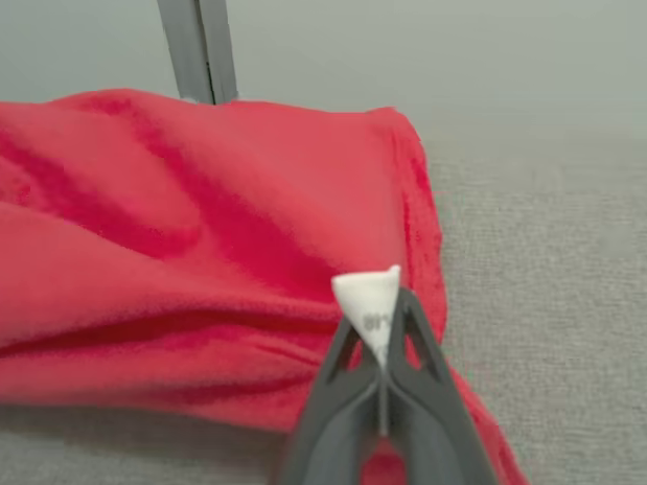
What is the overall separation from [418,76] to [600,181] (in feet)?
1.209

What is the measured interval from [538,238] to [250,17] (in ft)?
1.565

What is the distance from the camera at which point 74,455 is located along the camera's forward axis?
0.169m

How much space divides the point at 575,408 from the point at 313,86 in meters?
0.545

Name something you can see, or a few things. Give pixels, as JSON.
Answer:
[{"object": "small white label", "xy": [369, 300]}]

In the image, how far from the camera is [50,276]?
0.142 metres

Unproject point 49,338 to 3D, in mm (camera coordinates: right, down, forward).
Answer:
(-73, 26, 145)

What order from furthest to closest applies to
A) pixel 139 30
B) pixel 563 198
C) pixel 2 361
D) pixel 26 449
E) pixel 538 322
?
1. pixel 139 30
2. pixel 563 198
3. pixel 538 322
4. pixel 26 449
5. pixel 2 361

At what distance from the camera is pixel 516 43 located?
58.3 centimetres

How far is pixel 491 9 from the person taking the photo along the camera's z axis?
0.565m

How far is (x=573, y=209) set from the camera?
27.2 centimetres

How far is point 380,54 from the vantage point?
2.011 feet

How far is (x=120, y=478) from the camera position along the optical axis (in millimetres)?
163

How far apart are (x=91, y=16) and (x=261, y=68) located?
0.201 metres

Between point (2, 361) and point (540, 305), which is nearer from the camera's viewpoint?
point (2, 361)

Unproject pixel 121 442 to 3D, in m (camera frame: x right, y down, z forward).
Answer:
(-0.065, 0.065, 0.171)

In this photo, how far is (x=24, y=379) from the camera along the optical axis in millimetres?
146

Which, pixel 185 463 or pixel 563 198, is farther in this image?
pixel 563 198
